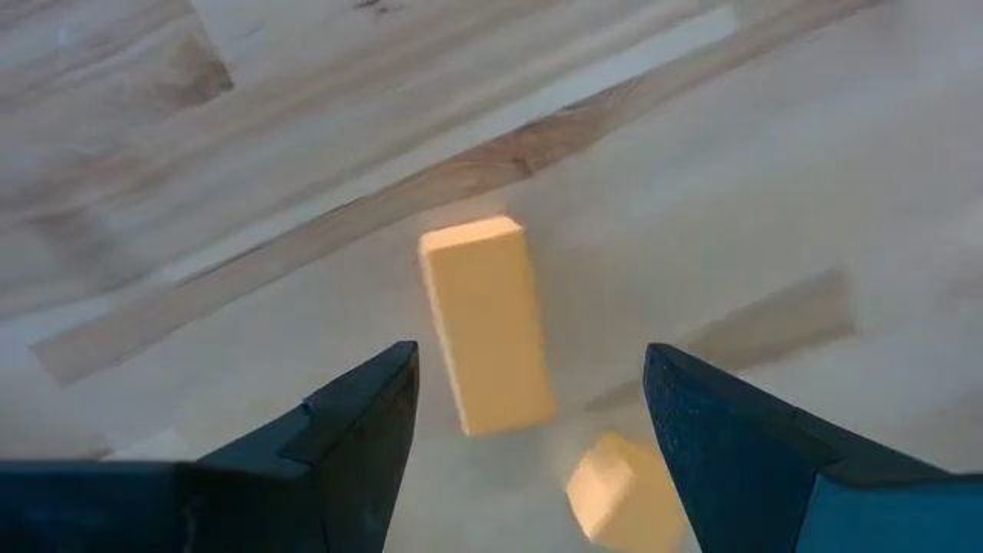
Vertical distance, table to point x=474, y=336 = 3 centimeters
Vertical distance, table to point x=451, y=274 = 3 centimeters
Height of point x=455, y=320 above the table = 3 centimeters
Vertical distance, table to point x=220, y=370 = 0 centimeters
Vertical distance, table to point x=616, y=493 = 3 centimeters
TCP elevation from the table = 6 centimeters
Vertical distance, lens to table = 16 centimeters
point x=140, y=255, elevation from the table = 0 centimeters
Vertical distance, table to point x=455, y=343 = 3 centimeters
